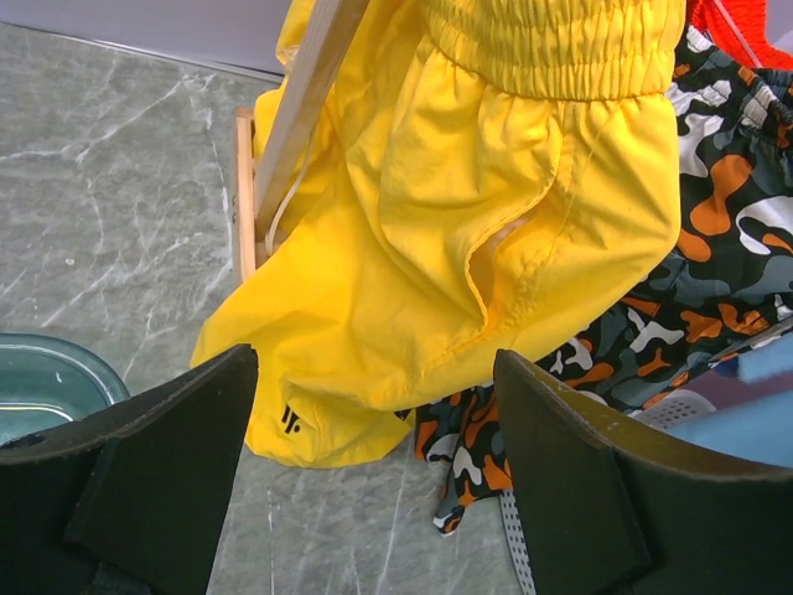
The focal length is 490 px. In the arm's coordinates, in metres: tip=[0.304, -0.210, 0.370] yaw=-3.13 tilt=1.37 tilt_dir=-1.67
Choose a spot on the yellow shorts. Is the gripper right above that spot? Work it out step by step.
Yellow shorts: at (486, 197)
Where the gripper would land: (211, 476)
Offset right in the picture ≈ 0.071 m
Offset up in the picture ≈ 0.106 m
Picture right, in the arm's axes = (cos(yaw), sin(yaw)) = (cos(-3.13), sin(-3.13)) = (-1.000, -0.012)
Picture up, in the arm's axes = (-sin(yaw), cos(yaw)) = (0.012, -1.000)
Move = offset right × picture right + offset up × picture up = 0.071 × (-1.000, -0.012) + 0.106 × (0.012, -1.000) = (-0.070, -0.107) m
Target = tip + move = (0.304, -0.210) + (-0.070, -0.107) = (0.234, -0.317) m
Length of the move = √((-0.070)² + (-0.107)²) = 0.128 m
Lined up (within 0.02 m)? 0.128 ≥ 0.02, so no
